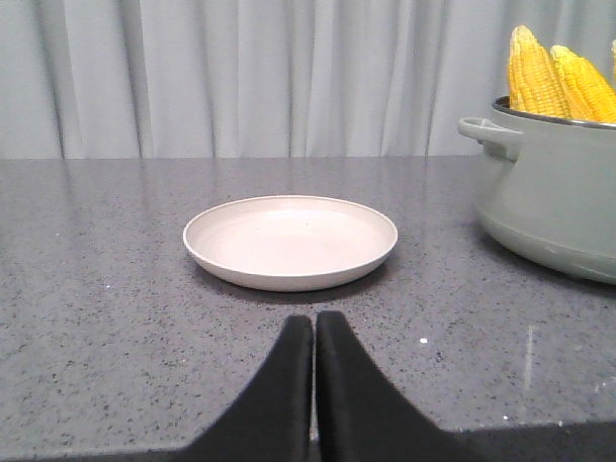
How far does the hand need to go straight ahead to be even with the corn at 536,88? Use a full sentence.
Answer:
The gripper's remaining advance to be level with the corn at 536,88 is 36.4cm.
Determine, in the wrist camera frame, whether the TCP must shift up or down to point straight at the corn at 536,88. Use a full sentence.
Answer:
Seen from the hand camera, aiming at the corn at 536,88 calls for a shift up.
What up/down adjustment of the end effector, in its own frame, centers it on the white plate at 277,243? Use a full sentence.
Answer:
The up/down move of the end effector in its own frame that lines it up with the white plate at 277,243 is 12.6cm down.
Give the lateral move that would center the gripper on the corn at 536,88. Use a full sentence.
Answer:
Lining my fingers up with the corn at 536,88 takes a sideways move of 20.8cm right.
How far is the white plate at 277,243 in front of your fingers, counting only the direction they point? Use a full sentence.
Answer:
Measured along the approach axis, the fingertips are short of the white plate at 277,243 by 34.3cm.
